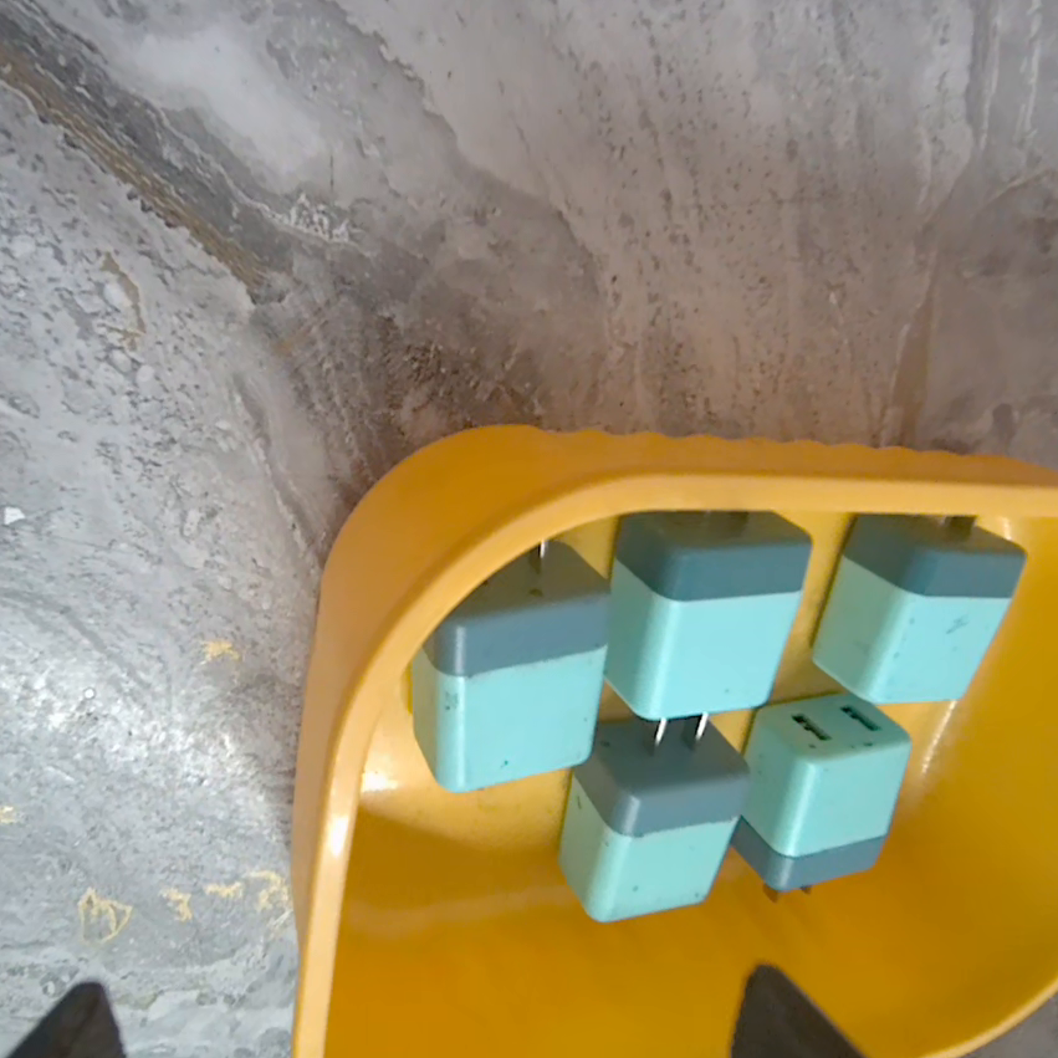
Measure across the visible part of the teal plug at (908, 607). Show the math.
Actual size ≈ 4.3 cm
Opposite edges: (833, 582), (994, 636)
Apparent size = √((994 − 833)² + (636 − 582)²) = 170 px
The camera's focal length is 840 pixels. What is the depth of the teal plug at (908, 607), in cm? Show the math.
Depth = focal length × actual size ÷ apparent size = 840 × 4.3 ÷ 170 = 21.2 cm
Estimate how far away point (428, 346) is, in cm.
17.8
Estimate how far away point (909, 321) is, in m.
0.22
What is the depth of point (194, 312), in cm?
16.1
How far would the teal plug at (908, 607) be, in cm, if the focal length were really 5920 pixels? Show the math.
Depth = focal length × actual size ÷ apparent size = 5920 × 4.3 ÷ 170 = 149.7 cm
